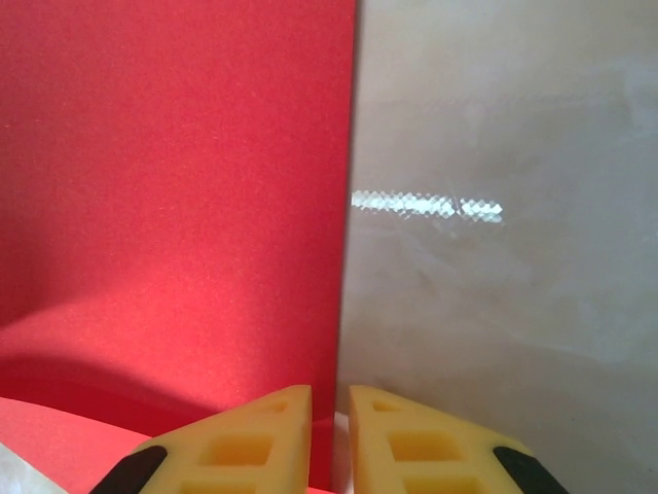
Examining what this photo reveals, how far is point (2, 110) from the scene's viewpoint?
12.3cm

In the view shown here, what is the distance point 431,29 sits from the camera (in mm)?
73

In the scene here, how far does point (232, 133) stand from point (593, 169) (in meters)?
0.072

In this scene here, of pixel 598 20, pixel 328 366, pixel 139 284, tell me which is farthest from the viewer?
pixel 139 284

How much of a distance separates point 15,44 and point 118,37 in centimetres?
4.0

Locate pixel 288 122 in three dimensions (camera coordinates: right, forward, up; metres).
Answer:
(-0.009, 0.086, 0.027)

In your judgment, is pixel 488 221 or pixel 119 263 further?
pixel 119 263

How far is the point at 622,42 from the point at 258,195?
0.234ft

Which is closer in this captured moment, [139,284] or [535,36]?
[535,36]

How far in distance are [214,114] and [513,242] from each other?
70 millimetres

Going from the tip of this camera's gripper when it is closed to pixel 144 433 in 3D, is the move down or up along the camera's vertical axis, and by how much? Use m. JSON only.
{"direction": "down", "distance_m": 0.021}

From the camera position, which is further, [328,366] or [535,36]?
[328,366]

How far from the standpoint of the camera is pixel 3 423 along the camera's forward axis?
16.4 centimetres

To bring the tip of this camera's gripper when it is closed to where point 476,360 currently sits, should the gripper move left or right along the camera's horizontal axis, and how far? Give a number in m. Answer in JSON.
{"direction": "right", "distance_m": 0.028}

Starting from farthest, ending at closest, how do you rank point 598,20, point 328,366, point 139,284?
point 139,284 → point 328,366 → point 598,20

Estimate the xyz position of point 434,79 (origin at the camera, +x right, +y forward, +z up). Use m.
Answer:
(0.019, 0.074, 0.031)

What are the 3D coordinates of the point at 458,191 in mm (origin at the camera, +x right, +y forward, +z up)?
(24, 75, 11)

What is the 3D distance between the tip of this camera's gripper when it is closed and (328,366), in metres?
0.009

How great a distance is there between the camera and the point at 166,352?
116 millimetres

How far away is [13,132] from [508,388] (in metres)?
0.153

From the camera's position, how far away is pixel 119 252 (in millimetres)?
116

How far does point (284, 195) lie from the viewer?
9.0 cm

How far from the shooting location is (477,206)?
0.244 ft

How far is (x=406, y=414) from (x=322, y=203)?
0.045 meters

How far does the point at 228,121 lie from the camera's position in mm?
92

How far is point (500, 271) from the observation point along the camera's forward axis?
0.075 meters

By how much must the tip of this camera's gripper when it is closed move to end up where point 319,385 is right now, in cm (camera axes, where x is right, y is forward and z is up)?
(-0.3, 0.3, 0.3)
